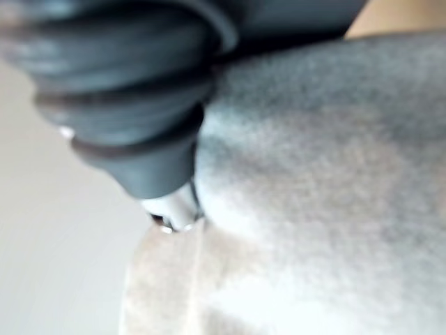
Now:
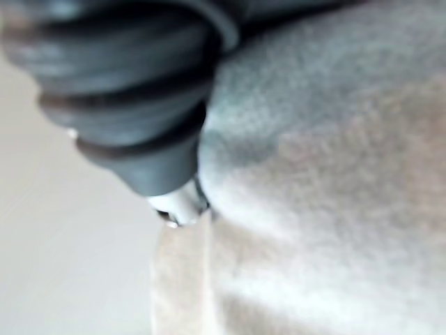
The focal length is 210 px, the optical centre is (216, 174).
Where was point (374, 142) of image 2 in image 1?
moved
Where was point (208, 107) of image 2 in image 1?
moved
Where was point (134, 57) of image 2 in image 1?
on the gripper
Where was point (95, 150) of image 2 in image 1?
on the gripper
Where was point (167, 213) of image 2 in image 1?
on the gripper
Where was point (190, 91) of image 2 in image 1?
on the gripper
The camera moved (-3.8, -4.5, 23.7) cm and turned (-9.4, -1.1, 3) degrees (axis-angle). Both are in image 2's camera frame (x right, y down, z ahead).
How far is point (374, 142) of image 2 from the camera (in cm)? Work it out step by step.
Match in image 1: it moved, so can't triangulate
Depth: about 7.4 cm
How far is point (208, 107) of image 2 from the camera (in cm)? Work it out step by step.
Match in image 1: it moved, so can't triangulate
Depth: about 6.3 cm
